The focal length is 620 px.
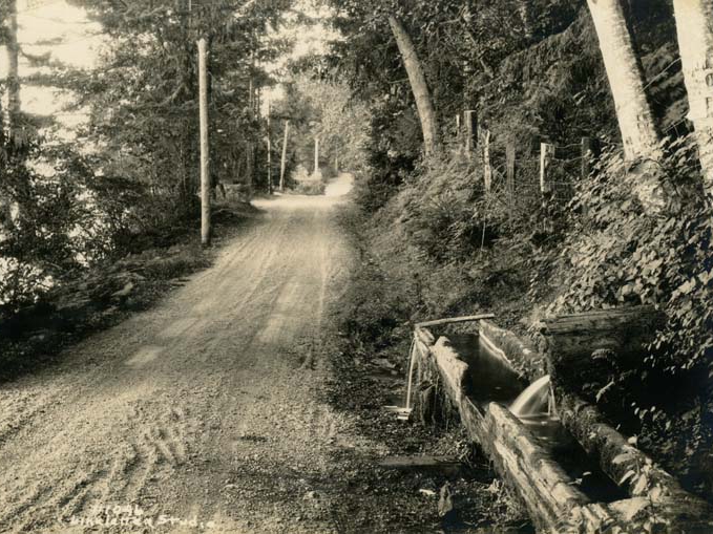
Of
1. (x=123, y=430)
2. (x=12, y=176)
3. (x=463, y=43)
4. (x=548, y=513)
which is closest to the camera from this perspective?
(x=548, y=513)

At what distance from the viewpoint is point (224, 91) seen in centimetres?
2382

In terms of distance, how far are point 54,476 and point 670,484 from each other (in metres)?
5.08

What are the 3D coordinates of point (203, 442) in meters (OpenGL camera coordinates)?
(-1.65, -1.88, -6.57)

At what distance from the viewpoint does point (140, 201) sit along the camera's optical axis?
18.5m

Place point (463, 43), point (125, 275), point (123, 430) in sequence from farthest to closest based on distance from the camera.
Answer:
1. point (463, 43)
2. point (125, 275)
3. point (123, 430)

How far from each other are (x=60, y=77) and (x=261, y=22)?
728 centimetres

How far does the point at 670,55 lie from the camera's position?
9380 mm

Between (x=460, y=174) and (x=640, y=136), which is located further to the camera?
(x=460, y=174)

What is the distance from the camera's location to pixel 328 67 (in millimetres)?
23259

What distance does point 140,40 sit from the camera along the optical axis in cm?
2173

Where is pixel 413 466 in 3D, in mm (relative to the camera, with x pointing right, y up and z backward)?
(575, -2030, -6290)

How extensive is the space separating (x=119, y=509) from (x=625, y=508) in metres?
3.88

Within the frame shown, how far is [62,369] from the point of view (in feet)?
28.8

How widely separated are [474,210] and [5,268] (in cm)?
986

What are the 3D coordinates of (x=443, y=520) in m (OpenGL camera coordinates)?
(0.73, -2.15, -5.23)

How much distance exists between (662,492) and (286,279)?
38.9 ft

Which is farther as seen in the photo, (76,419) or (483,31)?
(483,31)

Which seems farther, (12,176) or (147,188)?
(147,188)

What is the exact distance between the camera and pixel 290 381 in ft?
28.6

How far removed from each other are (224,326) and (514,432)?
6.97 metres

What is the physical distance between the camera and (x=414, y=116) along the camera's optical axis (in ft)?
77.2

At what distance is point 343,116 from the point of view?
33369mm
